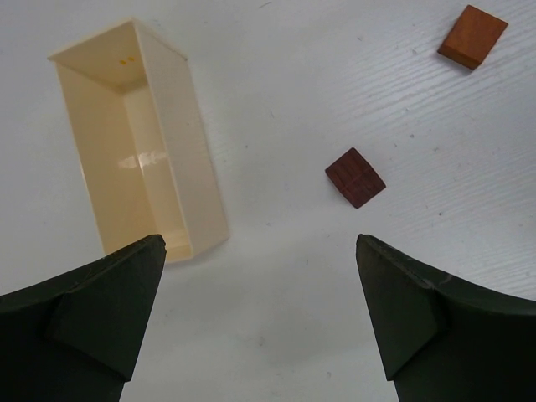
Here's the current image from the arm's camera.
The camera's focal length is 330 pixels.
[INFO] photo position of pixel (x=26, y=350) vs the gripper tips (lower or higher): Lower
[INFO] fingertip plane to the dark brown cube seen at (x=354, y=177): 3.5 inches
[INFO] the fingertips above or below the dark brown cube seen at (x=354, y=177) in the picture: Below
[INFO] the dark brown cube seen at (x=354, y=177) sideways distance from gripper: Right: 2.7 inches
